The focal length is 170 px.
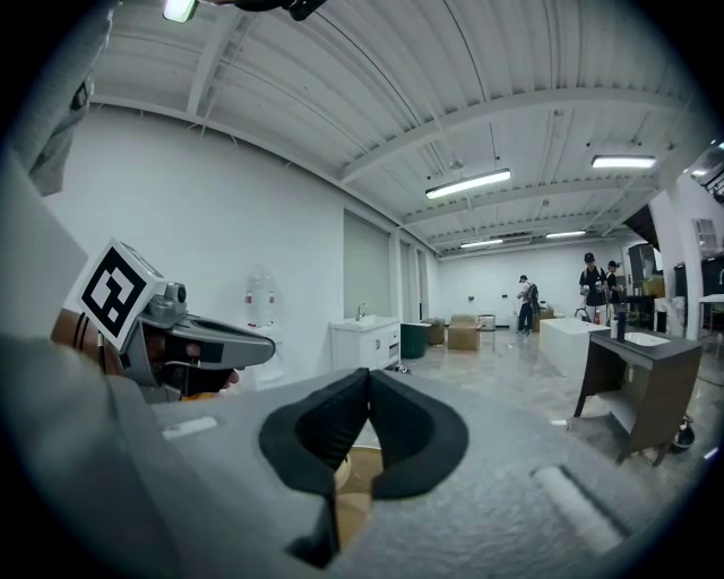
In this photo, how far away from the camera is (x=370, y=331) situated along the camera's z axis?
6.521ft

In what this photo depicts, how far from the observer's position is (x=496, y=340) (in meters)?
3.44

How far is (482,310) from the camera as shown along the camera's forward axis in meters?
4.63

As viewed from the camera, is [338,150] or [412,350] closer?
[338,150]

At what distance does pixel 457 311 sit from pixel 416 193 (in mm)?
3923

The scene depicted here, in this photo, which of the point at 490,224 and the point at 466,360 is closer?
the point at 466,360

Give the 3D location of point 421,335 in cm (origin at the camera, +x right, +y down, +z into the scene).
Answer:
(95.9, 86.3, 282.2)

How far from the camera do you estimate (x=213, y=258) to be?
1165 mm

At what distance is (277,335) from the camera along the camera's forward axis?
4.420 ft

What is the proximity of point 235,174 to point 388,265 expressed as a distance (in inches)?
120.07

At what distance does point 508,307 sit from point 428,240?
3.17m

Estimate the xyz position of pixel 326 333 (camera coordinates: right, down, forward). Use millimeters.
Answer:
(-496, 598, 2075)

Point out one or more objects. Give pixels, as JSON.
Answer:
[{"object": "wooden tabletop", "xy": [360, 465]}]

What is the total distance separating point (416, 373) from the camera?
2.28 metres

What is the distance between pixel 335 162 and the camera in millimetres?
2019

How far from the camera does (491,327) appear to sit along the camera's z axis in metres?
3.09

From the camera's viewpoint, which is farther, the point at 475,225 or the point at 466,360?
the point at 475,225

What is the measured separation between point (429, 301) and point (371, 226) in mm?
2749
